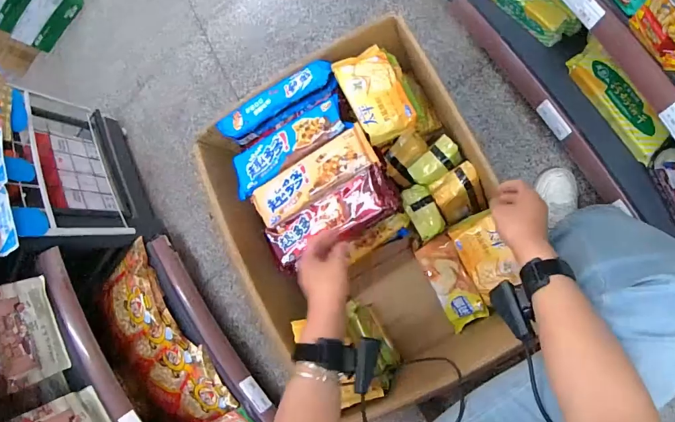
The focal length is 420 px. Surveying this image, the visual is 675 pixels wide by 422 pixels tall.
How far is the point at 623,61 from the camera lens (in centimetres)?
41.9

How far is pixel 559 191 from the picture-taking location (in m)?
0.720

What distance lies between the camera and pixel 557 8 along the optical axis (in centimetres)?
60.3

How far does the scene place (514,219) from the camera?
42.3 centimetres

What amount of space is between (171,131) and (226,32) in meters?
0.301

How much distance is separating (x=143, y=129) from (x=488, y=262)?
100.4 centimetres

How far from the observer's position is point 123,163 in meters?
1.072

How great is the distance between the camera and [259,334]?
975 millimetres

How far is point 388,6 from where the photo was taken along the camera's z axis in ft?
2.936

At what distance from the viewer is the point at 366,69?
2.096ft

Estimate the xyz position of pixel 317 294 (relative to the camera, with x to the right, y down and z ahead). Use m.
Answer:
(-0.026, 0.099, 0.491)

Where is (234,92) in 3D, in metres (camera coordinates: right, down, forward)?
(-0.275, -0.289, 1.006)

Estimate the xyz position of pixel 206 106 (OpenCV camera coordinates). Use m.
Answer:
(-0.356, -0.259, 1.032)

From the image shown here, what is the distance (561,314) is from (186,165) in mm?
977

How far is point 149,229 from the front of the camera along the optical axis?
97.1cm
